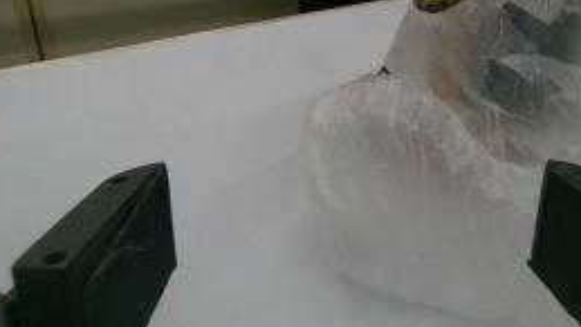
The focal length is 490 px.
Operator: Depth to the spot at <519, 133>, please.
1. 3.4 inches
2. 7.4 inches
Robot: 2
Operator: Which one is less deep in the scene, the spot at <283, 32> or the spot at <245, 137>?
1. the spot at <283, 32>
2. the spot at <245, 137>
Robot: 2
Operator: Can you tell if the spot at <326, 299> is closer to the camera than the spot at <245, 144>?
1. No
2. Yes
Robot: 2
Operator: Of the spot at <299, 128> and the spot at <176, 77>, which is a longer way from the camera?
1. the spot at <299, 128>
2. the spot at <176, 77>
Robot: 2
Operator: Distance between the spot at <245, 144> and the spot at <283, 32> please
1. 20.0 inches
2. 9.2 inches
3. 43.2 inches
4. 4.3 inches
Robot: 2
